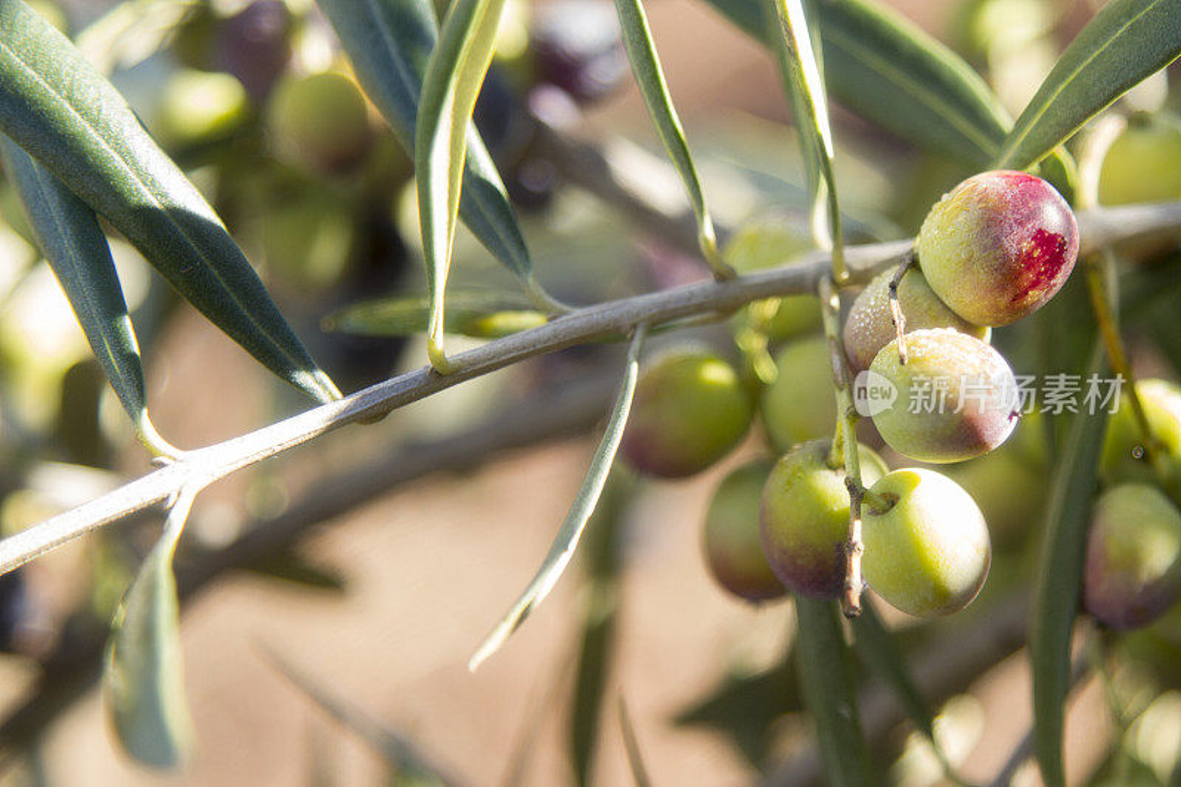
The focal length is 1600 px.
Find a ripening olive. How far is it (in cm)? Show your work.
Location: (998, 245)
Endpoints: (930, 285), (1069, 205)
Size in the image = √((1069 - 930)² + (285 - 205)²) = 160 px
True size ≈ 1.7 cm
Depth = focal length × true size / size in the image = 1600 × 1.7 / 160 = 17.0 cm
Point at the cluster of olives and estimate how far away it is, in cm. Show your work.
Location: (907, 358)
Endpoints: (716, 575), (1062, 198)
Size in the image = √((1062 - 716)² + (575 - 198)²) = 512 px
True size ≈ 5.6 cm
Depth = focal length × true size / size in the image = 1600 × 5.6 / 512 = 17.5 cm
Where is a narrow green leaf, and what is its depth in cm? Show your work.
Location: (574, 514)
Endpoints: (474, 668), (645, 328)
Size in the image = √((645 - 474)² + (668 - 328)²) = 381 px
True size ≈ 4.0 cm
Depth = focal length × true size / size in the image = 1600 × 4.0 / 381 = 16.8 cm
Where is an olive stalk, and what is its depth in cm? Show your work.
Location: (1110, 296)
Endpoints: (1087, 136), (1169, 490)
Size in the image = √((1169 - 1087)² + (490 - 136)²) = 363 px
True size ≈ 4.8 cm
Depth = focal length × true size / size in the image = 1600 × 4.8 / 363 = 21.2 cm
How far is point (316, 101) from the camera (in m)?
0.27
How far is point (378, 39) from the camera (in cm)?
20.8
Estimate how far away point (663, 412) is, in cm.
21.5
